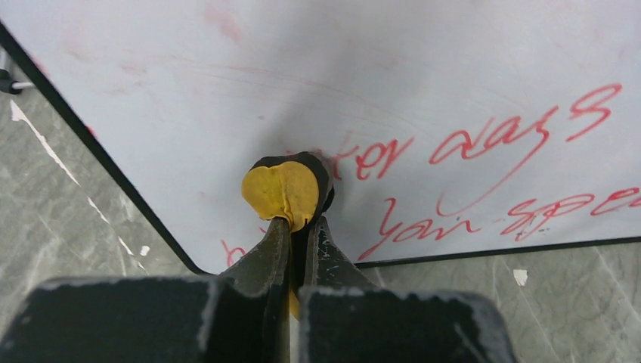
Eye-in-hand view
greater camera distance (point (518, 125), point (521, 180)): Point (521, 180).
point (332, 118)–point (331, 265) distance: 6 centimeters.
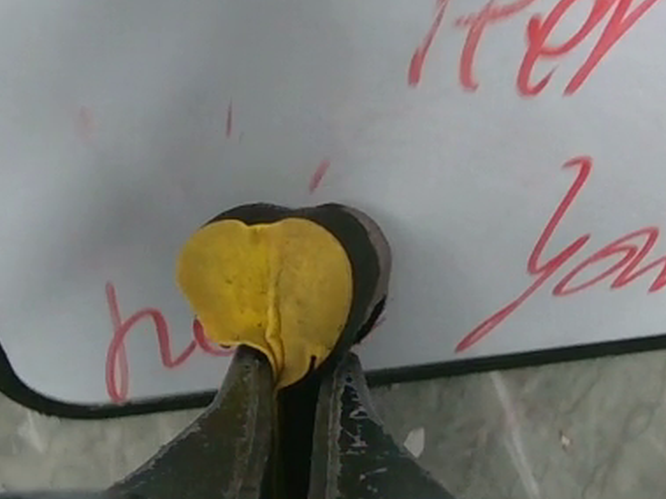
greater camera distance (point (651, 280), point (457, 159)): Point (651, 280).
point (498, 259)–point (457, 159) distance: 3 centimeters.
